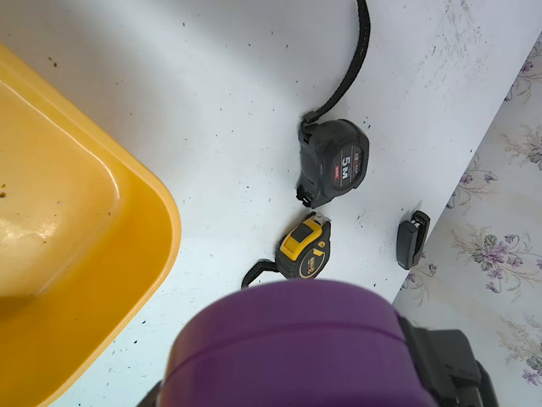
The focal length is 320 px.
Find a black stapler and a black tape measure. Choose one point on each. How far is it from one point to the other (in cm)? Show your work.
Black stapler: at (411, 239), depth ≈ 53.0 cm
Black tape measure: at (338, 163), depth ≈ 29.3 cm
Difference across the image ≈ 17.1 cm
Depth difference = 53.0 − 29.3 = 23.7 cm
Total distance = √(difference across the image² + depth difference²) = √(17.1² + 23.7²) = 29.2 cm
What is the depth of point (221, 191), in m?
0.27
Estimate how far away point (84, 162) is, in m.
0.19
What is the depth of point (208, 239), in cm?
28.5
